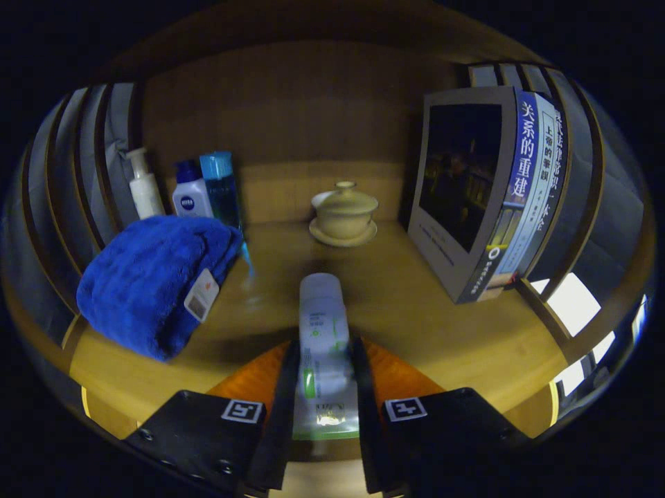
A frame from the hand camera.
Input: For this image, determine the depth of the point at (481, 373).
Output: 24.8 cm
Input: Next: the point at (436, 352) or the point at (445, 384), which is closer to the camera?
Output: The point at (445, 384)
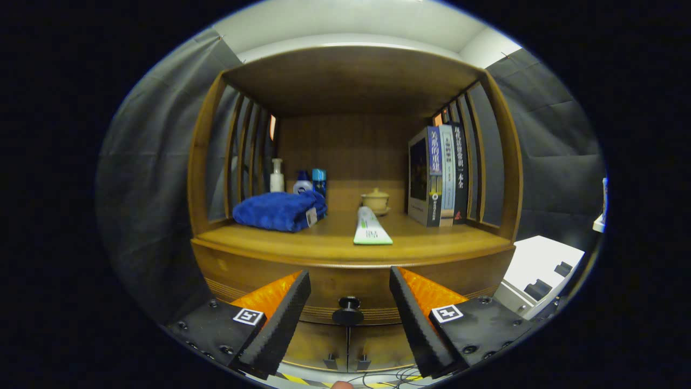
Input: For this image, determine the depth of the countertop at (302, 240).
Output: 27.2 cm
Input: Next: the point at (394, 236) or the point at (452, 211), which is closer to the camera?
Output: The point at (394, 236)
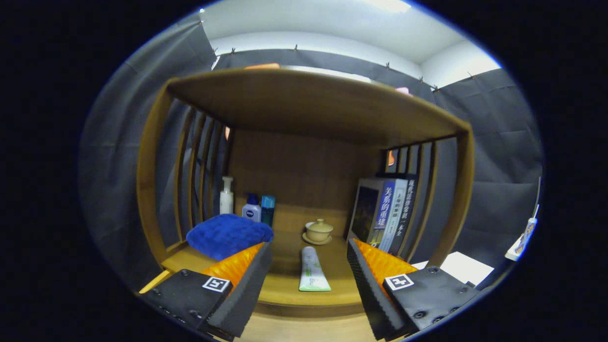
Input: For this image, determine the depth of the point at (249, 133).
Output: 55.8 cm
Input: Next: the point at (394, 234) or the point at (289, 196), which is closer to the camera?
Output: The point at (394, 234)
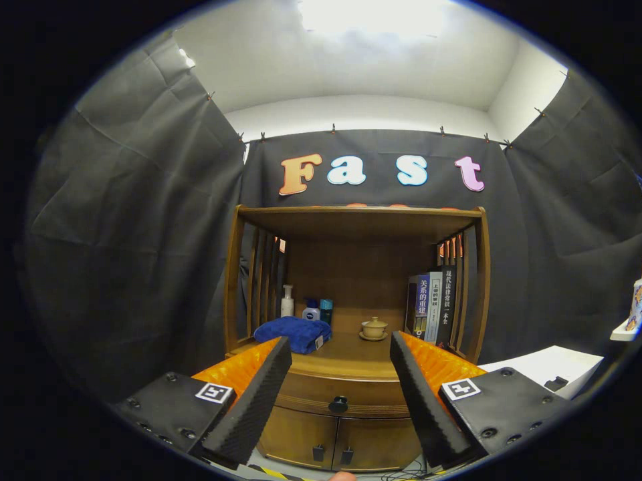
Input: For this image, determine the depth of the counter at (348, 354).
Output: 50.6 cm
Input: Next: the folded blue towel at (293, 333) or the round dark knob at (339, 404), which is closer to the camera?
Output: The round dark knob
